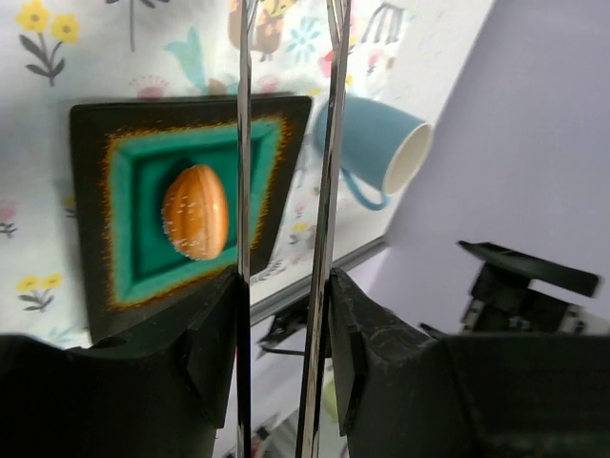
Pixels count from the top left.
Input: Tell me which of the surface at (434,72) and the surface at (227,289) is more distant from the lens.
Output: The surface at (434,72)
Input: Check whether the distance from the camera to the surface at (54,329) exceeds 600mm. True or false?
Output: False
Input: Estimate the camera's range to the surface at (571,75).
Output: Around 589mm
